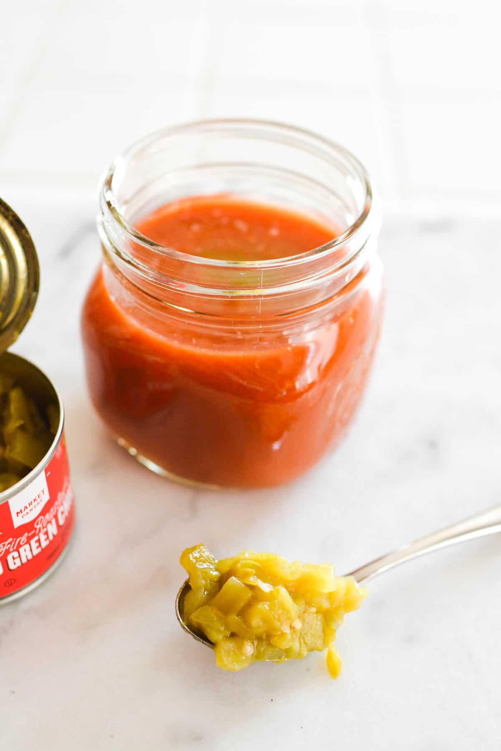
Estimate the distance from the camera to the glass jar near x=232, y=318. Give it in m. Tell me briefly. Somewhere near 0.358 m.
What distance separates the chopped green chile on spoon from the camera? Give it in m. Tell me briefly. Roughly 0.337 m.
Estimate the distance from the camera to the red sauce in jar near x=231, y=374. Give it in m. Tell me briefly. Around 0.361 m.
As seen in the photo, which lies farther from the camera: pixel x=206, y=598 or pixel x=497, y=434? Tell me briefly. Pixel x=497, y=434 sits farther back.
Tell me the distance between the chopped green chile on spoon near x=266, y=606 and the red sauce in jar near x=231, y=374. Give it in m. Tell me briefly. 0.068 m
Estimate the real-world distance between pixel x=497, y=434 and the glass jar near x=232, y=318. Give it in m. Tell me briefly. approx 0.119 m
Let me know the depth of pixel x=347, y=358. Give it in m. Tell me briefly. About 0.378 m from the camera.
